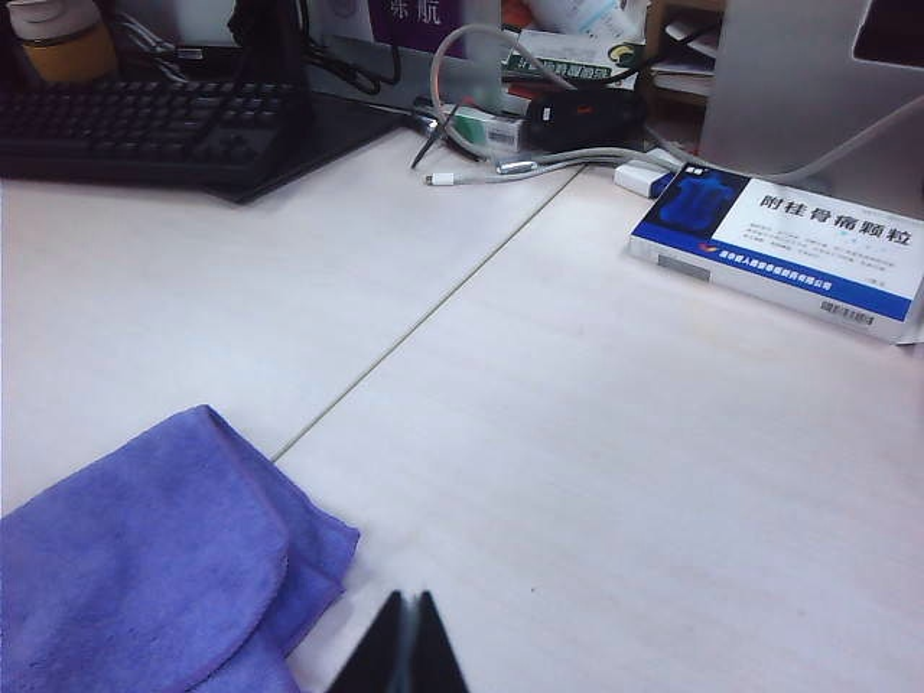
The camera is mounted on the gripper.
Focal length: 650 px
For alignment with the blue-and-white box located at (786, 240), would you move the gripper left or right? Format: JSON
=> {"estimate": "right"}
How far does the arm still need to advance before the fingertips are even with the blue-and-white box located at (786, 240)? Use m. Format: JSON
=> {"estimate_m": 0.375}
